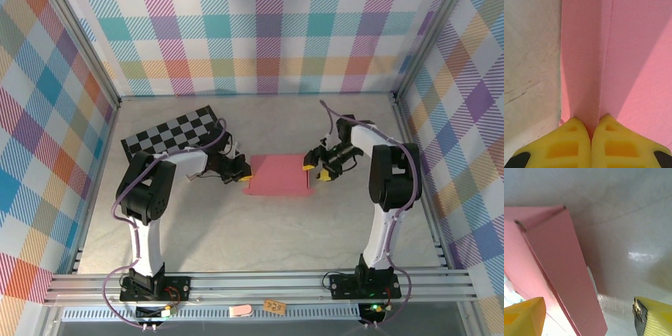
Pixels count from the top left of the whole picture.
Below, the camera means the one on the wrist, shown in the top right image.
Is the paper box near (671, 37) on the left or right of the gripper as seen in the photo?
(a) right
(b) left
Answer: (a)
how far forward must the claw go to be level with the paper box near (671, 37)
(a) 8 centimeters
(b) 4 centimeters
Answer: (b)
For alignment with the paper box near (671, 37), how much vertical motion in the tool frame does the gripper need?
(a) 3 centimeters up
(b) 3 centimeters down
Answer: (a)
